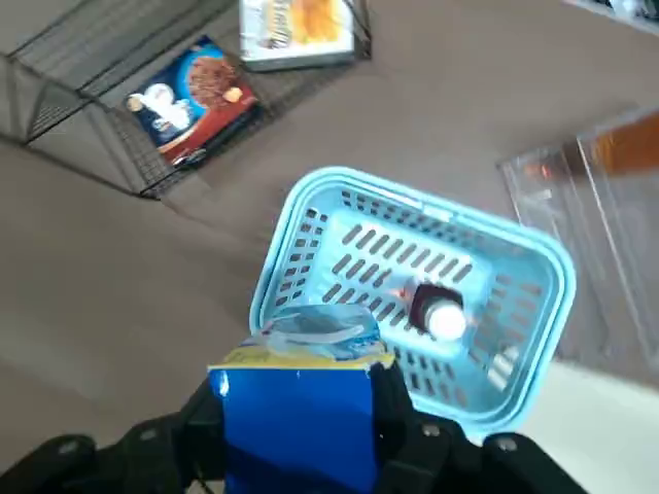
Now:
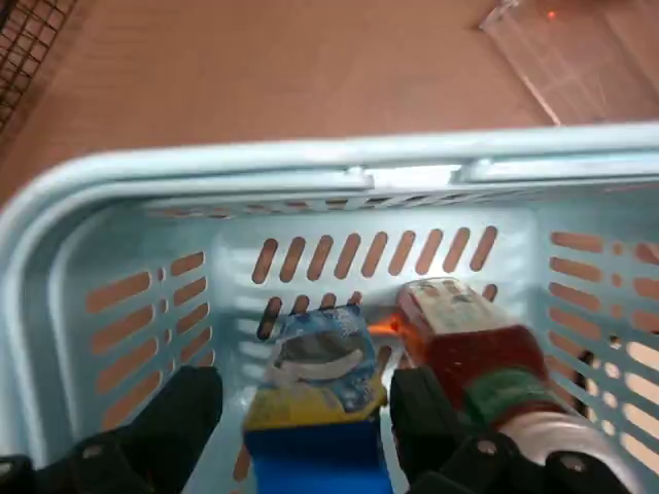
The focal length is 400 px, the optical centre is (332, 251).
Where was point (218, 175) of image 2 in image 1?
[379, 188]
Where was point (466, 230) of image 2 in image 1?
[457, 260]
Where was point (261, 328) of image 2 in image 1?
[335, 267]
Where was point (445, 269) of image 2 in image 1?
[439, 275]
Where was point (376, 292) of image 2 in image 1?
[400, 272]
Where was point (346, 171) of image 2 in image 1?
[416, 202]
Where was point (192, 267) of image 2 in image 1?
[323, 221]
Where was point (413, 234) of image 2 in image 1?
[429, 251]
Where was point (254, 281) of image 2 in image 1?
[342, 242]
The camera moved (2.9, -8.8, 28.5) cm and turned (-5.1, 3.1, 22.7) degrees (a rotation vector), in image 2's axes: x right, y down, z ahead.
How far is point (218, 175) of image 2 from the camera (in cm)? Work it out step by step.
Match in image 1: (379, 188)
Lens distortion: small
With the camera's turn undone = (379, 188) rotated by (5.1, -3.1, -22.7) degrees = (323, 143)
Parallax in x = 323 - 218 = 105 px
Pixels from centre = 323 - 332 = -9 px
Depth = (focal length · move right - pixels from centre · move ahead) / parallax = (400 · 2.9 - (-9) · 28.5) / 105 = (1160 - (-256.5)) / 105 = 1416.5 / 105 = 13.5 cm
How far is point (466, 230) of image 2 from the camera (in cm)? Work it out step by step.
Match in image 1: (457, 260)
Lens distortion: small
With the camera's turn undone = (457, 260) rotated by (5.1, -3.1, -22.7) degrees = (422, 181)
Parallax in y = 181 - 230 = -49 px
Pixels from centre = 181 - 251 = -70 px
Depth = (focal length · move down - pixels from centre · move ahead) / parallax = (400 · (-8.8) - (-70) · 28.5) / (-49) = (-3520 - (-1995)) / (-49) = -1525 / (-49) = 31.1 cm
